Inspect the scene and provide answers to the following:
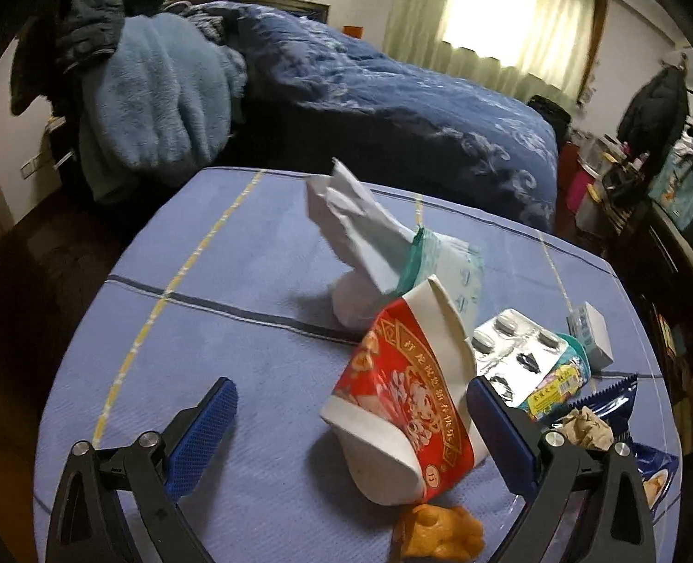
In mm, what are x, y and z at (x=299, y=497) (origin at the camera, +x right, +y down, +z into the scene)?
(-21, 92, 94)

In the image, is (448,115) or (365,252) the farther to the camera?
(448,115)

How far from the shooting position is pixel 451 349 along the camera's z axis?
4.11 inches

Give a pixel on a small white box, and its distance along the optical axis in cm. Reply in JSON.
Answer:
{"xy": [590, 332], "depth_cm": 15.7}

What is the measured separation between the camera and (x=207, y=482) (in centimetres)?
9.0

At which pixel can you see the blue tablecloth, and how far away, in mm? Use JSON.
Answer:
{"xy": [244, 351], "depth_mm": 138}

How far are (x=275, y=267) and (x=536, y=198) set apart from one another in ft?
1.24

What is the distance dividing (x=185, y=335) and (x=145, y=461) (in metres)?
0.10

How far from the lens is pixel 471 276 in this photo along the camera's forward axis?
0.14 m

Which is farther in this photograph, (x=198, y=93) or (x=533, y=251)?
(x=198, y=93)

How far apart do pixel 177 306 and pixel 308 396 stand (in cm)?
9.6

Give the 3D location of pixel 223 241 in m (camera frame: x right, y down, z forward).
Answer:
(-0.089, -0.030, 0.191)

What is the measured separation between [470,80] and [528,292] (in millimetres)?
2994

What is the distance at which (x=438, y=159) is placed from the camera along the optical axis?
1.261 ft

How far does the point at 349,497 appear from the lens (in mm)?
97

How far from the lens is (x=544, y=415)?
116 mm

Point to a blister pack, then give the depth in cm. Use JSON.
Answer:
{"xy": [516, 346], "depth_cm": 15.1}

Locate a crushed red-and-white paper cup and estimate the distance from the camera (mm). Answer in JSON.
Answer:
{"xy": [401, 397], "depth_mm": 90}

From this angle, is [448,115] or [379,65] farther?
[379,65]

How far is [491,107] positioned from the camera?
1.543ft

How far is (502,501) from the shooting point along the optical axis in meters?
0.10
